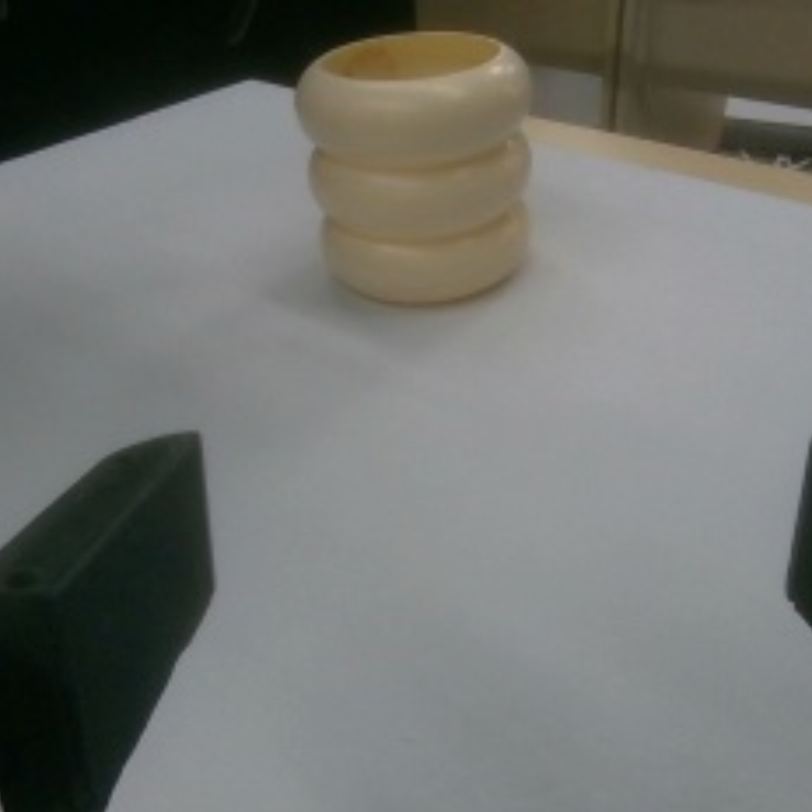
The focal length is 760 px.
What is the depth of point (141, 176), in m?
0.500
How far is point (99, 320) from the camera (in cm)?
36.6
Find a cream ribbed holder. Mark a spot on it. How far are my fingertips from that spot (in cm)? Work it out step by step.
Where the fingertips would meet: pixel (489, 463), depth ≈ 11.2 cm
Cream ribbed holder: pixel (411, 99), depth ≈ 29.7 cm
Forward = object depth - fingertip depth = 29.7 - 11.2 = 18.5 cm
Right of the fingertips ≈ -1.6 cm
Down from the fingertips ≈ -13.1 cm
Distance = sqrt(forward^2 + right^2 + down^2) = sqrt(18.5^2 + (-1.6)^2 + (-13.1)^2) = 22.7 cm
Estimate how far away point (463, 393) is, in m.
0.306
